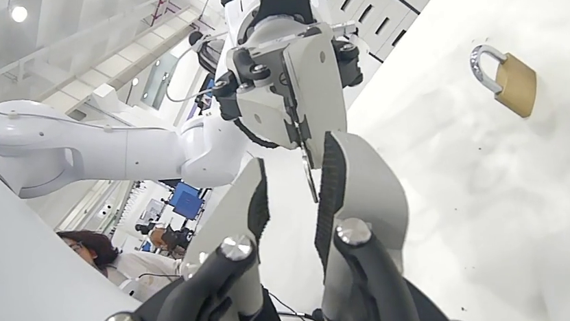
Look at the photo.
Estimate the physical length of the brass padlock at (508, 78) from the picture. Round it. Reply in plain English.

My estimate is 6 centimetres.

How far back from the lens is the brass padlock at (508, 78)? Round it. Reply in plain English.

It's about 25 centimetres away.

